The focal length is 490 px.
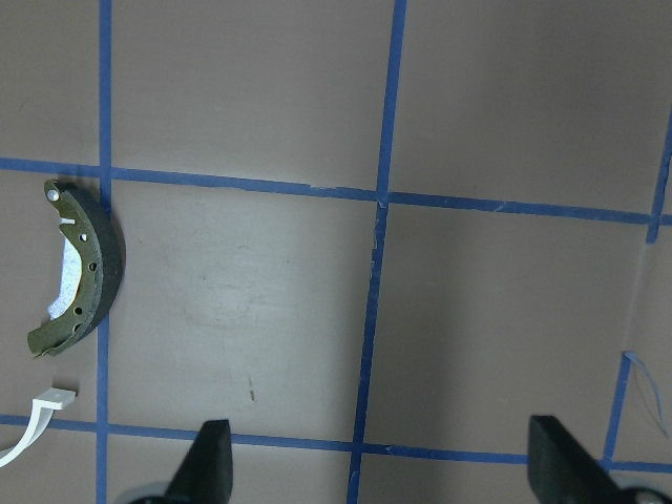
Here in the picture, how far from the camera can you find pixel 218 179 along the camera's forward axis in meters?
0.42

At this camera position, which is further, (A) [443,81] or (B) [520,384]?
(B) [520,384]

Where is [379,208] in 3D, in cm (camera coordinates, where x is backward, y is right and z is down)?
(-42.4, 3.6, -4.0)

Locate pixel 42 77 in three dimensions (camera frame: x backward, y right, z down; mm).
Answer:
(-404, -247, -147)

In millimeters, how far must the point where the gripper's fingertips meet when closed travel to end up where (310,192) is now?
286

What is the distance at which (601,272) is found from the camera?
1.427ft

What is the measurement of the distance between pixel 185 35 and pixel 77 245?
0.20 metres

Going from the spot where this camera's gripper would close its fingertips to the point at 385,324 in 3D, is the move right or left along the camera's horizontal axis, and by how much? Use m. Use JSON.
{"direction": "right", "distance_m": 0.030}

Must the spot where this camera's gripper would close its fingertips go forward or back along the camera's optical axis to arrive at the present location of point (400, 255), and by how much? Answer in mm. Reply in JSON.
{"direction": "forward", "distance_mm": 271}

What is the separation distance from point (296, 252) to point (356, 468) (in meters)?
0.22

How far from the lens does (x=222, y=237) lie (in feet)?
1.40

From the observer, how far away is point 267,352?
0.45 m

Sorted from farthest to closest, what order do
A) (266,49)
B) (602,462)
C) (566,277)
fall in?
(602,462), (566,277), (266,49)

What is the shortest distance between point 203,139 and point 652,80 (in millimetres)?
382

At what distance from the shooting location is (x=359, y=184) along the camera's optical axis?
420 mm

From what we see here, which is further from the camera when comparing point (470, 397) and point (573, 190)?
point (470, 397)

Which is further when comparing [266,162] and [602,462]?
[602,462]

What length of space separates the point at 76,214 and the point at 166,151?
0.298 feet

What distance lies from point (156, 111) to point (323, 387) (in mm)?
284

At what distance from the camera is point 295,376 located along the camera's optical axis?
45.0 centimetres

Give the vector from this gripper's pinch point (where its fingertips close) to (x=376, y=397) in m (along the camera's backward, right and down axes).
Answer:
(-0.293, 0.023, 0.076)

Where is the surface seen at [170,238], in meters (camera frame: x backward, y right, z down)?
(-0.427, -0.148, -0.013)

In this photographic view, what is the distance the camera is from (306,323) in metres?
0.44

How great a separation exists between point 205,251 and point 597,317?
35.8 cm

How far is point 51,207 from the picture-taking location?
0.42 meters

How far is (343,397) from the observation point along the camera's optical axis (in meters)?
0.45

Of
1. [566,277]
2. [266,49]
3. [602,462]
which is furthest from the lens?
[602,462]
